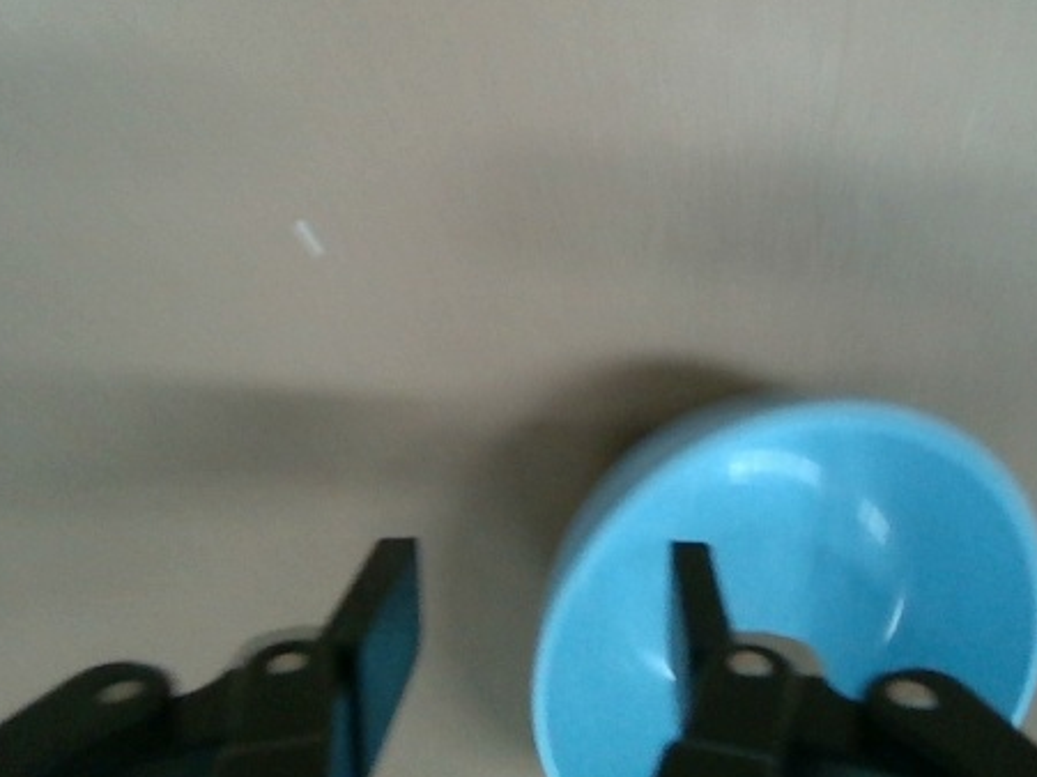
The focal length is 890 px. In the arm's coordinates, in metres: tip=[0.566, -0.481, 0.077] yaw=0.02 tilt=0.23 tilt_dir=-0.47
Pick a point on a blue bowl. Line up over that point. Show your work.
Blue bowl: pixel (867, 529)
Spot straight below the gripper: (498, 470)
Error right in the picture ≈ 0.102 m
Error up in the picture ≈ -0.024 m
Picture right, in the arm's axes = (cos(yaw), sin(yaw)) = (cos(0.02), sin(0.02)) = (1.000, 0.020)
Picture up, in the arm's axes = (-sin(yaw), cos(yaw)) = (-0.020, 1.000)
Move = error right × picture right + error up × picture up = 0.102 × (1.000, 0.020) + (-0.024) × (-0.020, 1.000) = (0.102, -0.022) m
Goal = tip + move = (0.566, -0.481) + (0.102, -0.022) = (0.668, -0.503) m
Length of the move = √(0.102² + (-0.022)²) = 0.104 m
Lined up already (within 0.02 m)? 0.104 ≥ 0.02, so no
